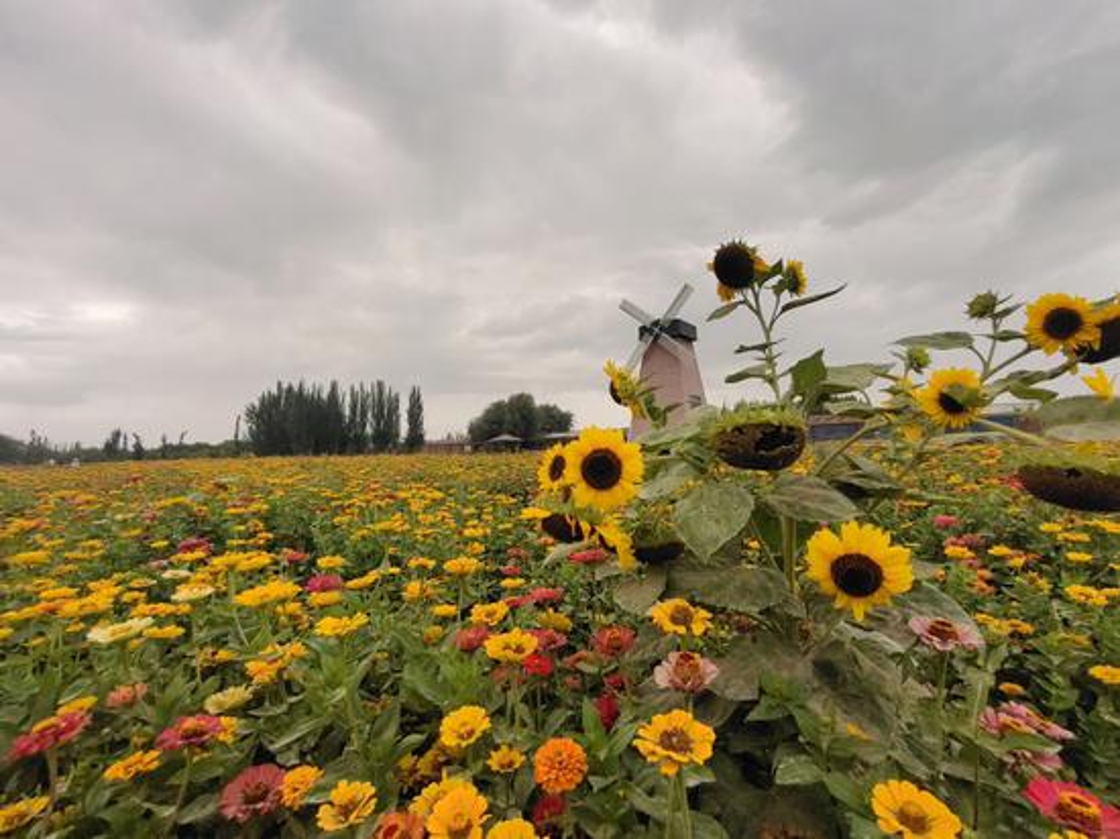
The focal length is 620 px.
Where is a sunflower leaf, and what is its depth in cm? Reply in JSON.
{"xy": [713, 516], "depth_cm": 79.2}
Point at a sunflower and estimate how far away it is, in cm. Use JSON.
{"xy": [858, 567], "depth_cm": 78.3}
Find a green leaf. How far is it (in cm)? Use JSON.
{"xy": [809, 499], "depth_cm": 81.7}
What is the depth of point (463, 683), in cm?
98.3
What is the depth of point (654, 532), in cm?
96.9
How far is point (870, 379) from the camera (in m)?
0.938
